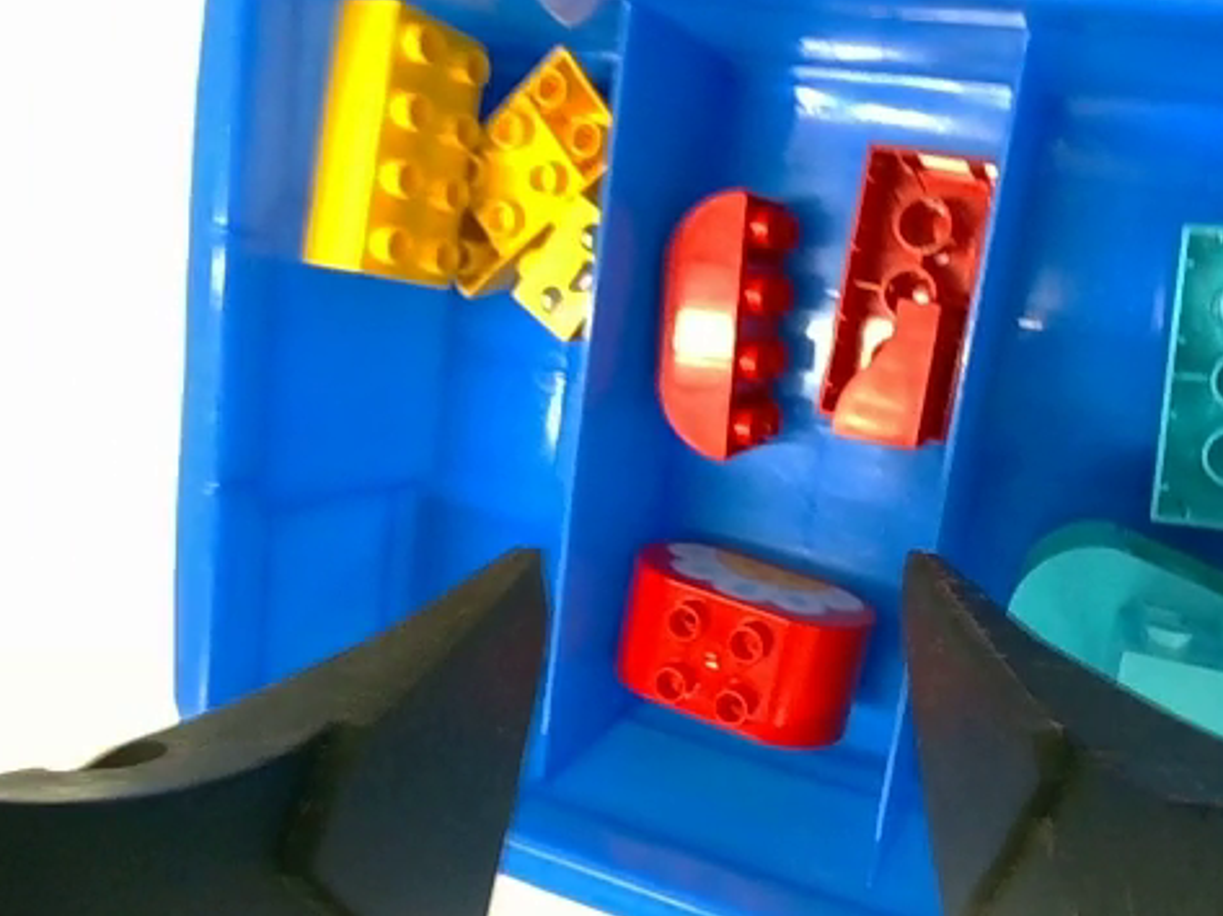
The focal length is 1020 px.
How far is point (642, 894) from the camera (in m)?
0.210
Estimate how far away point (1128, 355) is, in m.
0.238
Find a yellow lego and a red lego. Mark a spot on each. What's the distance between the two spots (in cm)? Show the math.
Yellow lego: at (394, 177), depth ≈ 23.8 cm
Red lego: at (740, 643), depth ≈ 23.8 cm
Gap across the image ≈ 13.7 cm
Depth gap = 23.8 − 23.8 = 0.0 cm
Total distance = √(gap across the image² + depth gap²) = √(13.7² + 0.0²) = 13.7 cm
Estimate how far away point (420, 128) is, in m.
0.242
